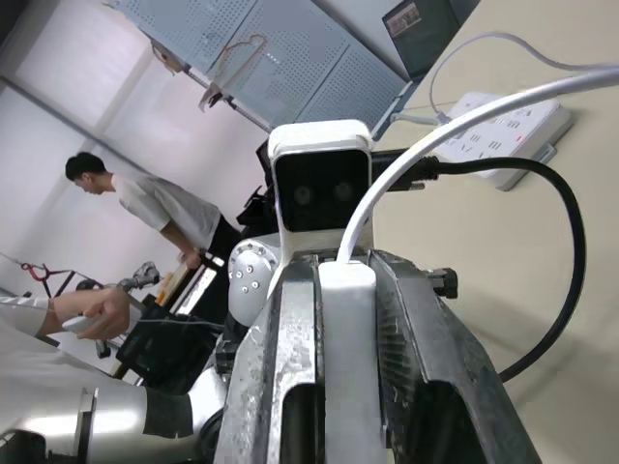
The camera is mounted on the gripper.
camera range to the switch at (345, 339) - 80 millimetres.
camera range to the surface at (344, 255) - 96 millimetres.
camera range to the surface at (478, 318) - 294 millimetres.
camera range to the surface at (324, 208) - 171 millimetres.
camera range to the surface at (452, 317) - 68 millimetres.
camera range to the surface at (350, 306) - 82 millimetres.
